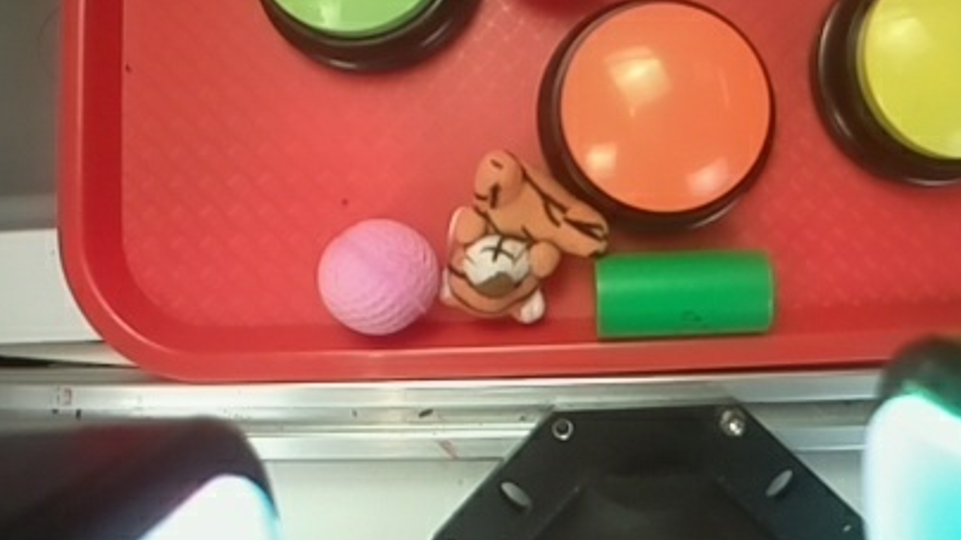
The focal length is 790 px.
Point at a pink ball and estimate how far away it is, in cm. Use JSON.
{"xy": [381, 277], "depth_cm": 26.4}
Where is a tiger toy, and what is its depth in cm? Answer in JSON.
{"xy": [514, 241], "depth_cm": 27.2}
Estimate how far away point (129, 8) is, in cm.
30.5
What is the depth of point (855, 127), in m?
0.290
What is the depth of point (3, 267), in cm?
30.0
